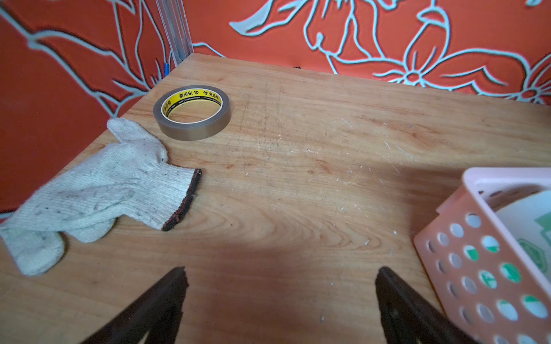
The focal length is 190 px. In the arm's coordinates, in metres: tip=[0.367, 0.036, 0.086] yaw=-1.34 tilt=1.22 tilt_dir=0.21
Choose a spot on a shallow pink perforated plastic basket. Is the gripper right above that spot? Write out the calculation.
Shallow pink perforated plastic basket: at (492, 288)
Going straight down, the gripper lands at: (272, 305)
Offset right in the picture: about 0.128 m
Offset up in the picture: about 0.000 m
Picture right, in the arm's axes = (cos(yaw), sin(yaw)) = (cos(-1.34), sin(-1.34)) = (0.229, -0.973)
Picture up, in the arm's axes = (-sin(yaw), cos(yaw)) = (0.973, 0.229)
Move = offset right * picture right + offset up * picture up = 0.128 * (0.229, -0.973) + 0.000 * (0.973, 0.229) = (0.029, -0.125) m
Goal = tip + move = (0.367, 0.036) + (0.029, -0.125) = (0.396, -0.089) m
Distance to move = sqrt(0.029^2 + (-0.125)^2) = 0.128 m
Lined up (within 0.02 m)? 0.128 >= 0.02, so no
